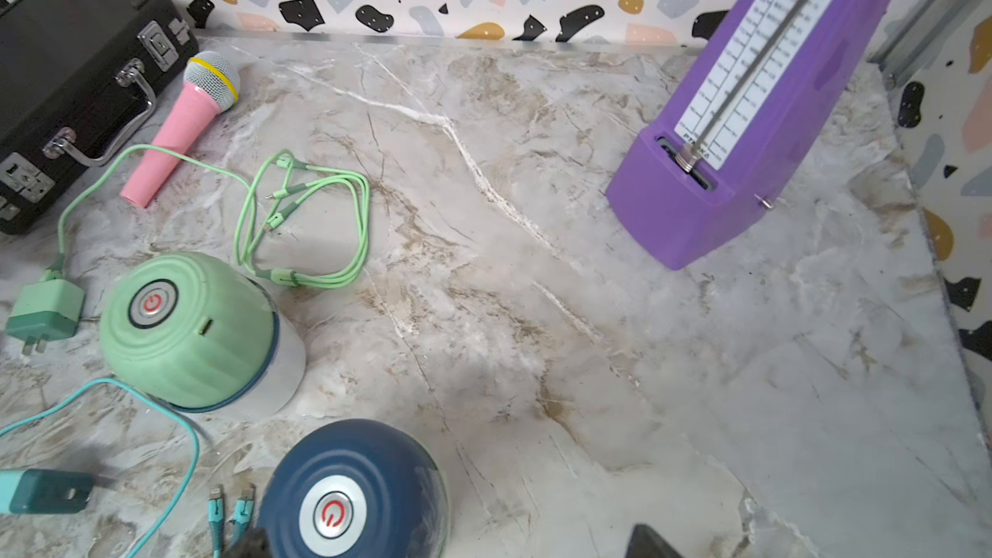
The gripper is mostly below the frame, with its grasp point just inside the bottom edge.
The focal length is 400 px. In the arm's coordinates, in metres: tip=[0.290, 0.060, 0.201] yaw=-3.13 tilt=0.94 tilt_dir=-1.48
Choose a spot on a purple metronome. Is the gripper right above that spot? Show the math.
Purple metronome: at (707, 168)
Spot straight below the gripper: (483, 541)
Gap right in the image ≈ 0.160 m
Gap up in the image ≈ 0.210 m
Image right, in the arm's axes = (cos(yaw), sin(yaw)) = (cos(-3.13), sin(-3.13)) = (-1.000, -0.012)
Image up, in the arm's axes = (-sin(yaw), cos(yaw)) = (0.012, -1.000)
Move = gap right × image right + gap up × image up = 0.160 × (-1.000, -0.012) + 0.210 × (0.012, -1.000) = (-0.157, -0.212) m
Target = tip + move = (0.290, 0.060) + (-0.157, -0.212) = (0.133, -0.152) m
Length of the move = √((-0.157)² + (-0.212)²) = 0.264 m
Lined up (within 0.02 m)? 0.264 ≥ 0.02, so no
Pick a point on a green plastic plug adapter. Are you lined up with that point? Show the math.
Green plastic plug adapter: at (44, 317)
Spot straight below the gripper: (483, 541)
Gap right in the image ≈ -0.366 m
Gap up in the image ≈ 0.152 m
Image right, in the arm's axes = (cos(yaw), sin(yaw)) = (cos(-3.13), sin(-3.13)) = (-1.000, -0.012)
Image up, in the arm's axes = (-sin(yaw), cos(yaw)) = (0.012, -1.000)
Move = gap right × image right + gap up × image up = -0.366 × (-1.000, -0.012) + 0.152 × (0.012, -1.000) = (0.368, -0.148) m
Target = tip + move = (0.290, 0.060) + (0.368, -0.148) = (0.658, -0.088) m
Length of the move = √(0.368² + (-0.148)²) = 0.397 m
Lined up (within 0.02 m)? 0.397 ≥ 0.02, so no
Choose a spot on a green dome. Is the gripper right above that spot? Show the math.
Green dome: at (189, 317)
Spot straight below the gripper: (483, 541)
Gap right in the image ≈ -0.152 m
Gap up in the image ≈ 0.100 m
Image right, in the arm's axes = (cos(yaw), sin(yaw)) = (cos(-3.13), sin(-3.13)) = (-1.000, -0.012)
Image up, in the arm's axes = (-sin(yaw), cos(yaw)) = (0.012, -1.000)
Move = gap right × image right + gap up × image up = -0.152 × (-1.000, -0.012) + 0.100 × (0.012, -1.000) = (0.153, -0.098) m
Target = tip + move = (0.290, 0.060) + (0.153, -0.098) = (0.443, -0.038) m
Length of the move = √(0.153² + (-0.098)²) = 0.182 m
Lined up (within 0.02 m)? 0.182 ≥ 0.02, so no
